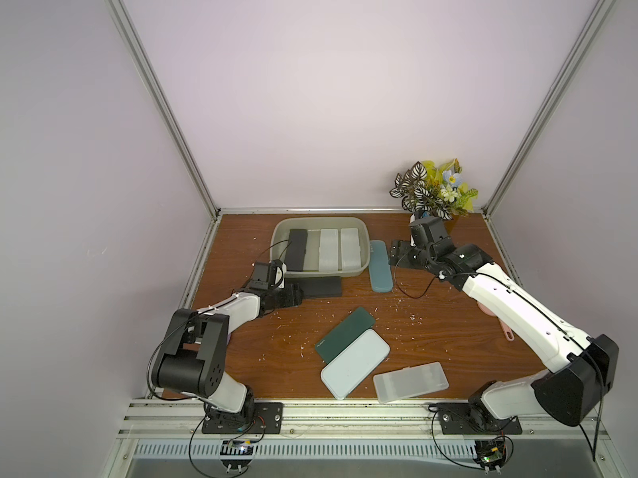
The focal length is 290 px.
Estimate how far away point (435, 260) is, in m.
0.574
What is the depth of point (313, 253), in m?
1.091
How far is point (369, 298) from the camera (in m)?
0.979
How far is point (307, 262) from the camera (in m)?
1.068
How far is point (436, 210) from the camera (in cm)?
91.7
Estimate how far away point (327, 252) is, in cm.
106.7
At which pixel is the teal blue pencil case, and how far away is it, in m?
(380, 267), 1.040 m
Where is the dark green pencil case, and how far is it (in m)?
(353, 327), 0.898 m
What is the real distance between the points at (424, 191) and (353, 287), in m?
0.396
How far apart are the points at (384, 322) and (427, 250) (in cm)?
41.2
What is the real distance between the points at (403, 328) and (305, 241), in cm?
48.5
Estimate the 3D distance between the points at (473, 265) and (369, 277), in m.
0.510
